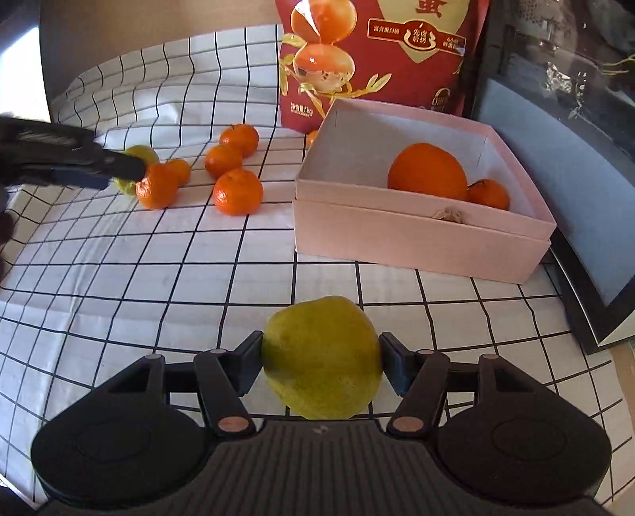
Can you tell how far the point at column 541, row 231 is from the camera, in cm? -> about 17.1 centimeters
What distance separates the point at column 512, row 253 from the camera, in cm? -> about 18.9 centimeters
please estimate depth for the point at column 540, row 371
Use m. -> about 0.161 meters
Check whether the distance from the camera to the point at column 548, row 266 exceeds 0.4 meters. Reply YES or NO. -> NO
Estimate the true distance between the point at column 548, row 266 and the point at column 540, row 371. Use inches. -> about 4.7 inches
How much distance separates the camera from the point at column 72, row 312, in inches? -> about 7.4 inches
